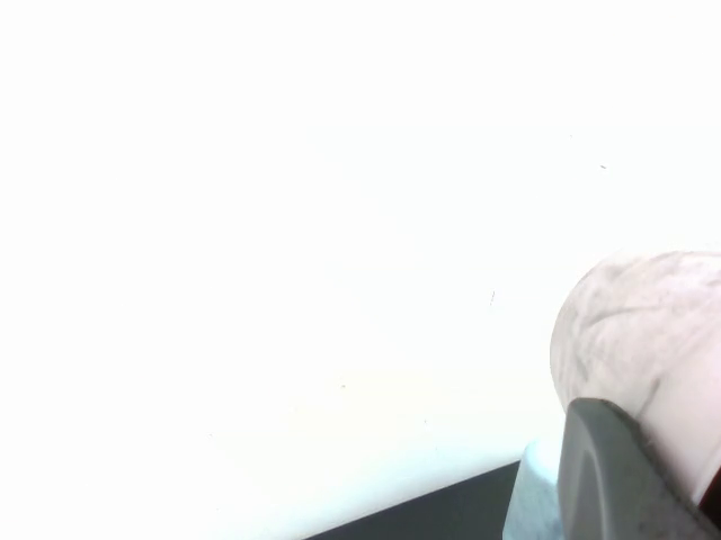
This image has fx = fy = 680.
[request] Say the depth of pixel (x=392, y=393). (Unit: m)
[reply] about 0.577 metres
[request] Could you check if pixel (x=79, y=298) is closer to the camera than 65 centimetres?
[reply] yes
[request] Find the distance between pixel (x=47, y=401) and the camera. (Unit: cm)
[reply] about 45.6 centimetres
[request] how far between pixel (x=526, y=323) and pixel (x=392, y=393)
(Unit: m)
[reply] about 0.136 metres
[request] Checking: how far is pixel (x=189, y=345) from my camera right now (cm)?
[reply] about 48.2 centimetres
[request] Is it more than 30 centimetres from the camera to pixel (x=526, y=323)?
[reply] yes
